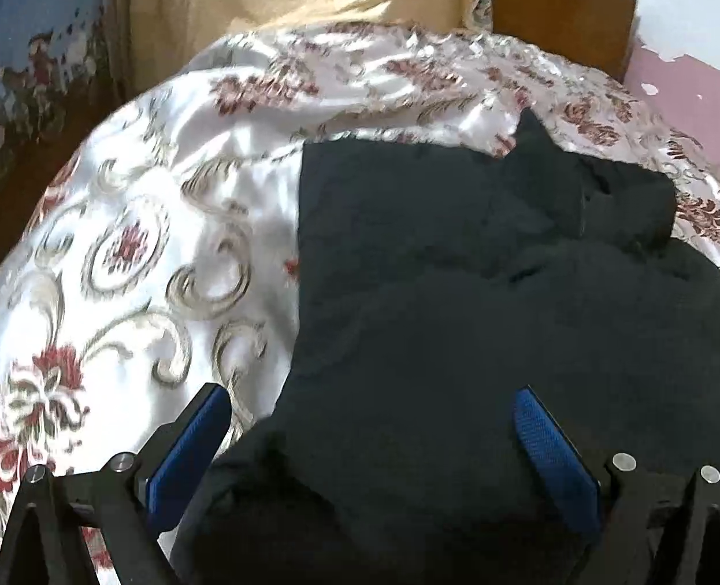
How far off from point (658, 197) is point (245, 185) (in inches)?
16.20

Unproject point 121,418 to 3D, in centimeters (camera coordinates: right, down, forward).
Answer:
(-11.6, 6.1, 13.6)

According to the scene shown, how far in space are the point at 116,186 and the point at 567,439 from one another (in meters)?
0.320

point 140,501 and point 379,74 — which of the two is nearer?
point 140,501

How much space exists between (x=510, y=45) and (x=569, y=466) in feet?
4.414

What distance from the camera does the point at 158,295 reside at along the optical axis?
184 millimetres

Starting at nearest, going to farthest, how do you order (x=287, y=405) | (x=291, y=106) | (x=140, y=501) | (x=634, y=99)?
(x=140, y=501)
(x=287, y=405)
(x=291, y=106)
(x=634, y=99)

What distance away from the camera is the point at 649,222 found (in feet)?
0.868

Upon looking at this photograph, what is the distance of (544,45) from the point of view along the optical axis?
1077 mm

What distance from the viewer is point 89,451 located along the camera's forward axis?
0.118 metres

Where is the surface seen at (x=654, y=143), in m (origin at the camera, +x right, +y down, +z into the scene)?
(0.753, -0.384, 0.617)

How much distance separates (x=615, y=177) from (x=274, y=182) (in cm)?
34.9

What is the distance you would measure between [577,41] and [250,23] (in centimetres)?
132.1

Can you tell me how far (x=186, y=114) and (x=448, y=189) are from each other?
0.261 m

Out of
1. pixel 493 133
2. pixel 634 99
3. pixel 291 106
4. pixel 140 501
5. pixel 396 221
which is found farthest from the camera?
pixel 634 99

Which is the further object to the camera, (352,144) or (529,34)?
(529,34)

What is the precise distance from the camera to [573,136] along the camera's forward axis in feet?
1.596

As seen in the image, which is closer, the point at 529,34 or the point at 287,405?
the point at 287,405

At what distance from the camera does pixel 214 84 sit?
317 mm

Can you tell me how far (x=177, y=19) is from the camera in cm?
70.5

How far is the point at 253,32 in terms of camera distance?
42.1cm

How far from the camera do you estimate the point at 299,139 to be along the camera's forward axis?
0.334 metres

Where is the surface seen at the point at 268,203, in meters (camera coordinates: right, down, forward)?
(-0.073, -0.070, 0.270)
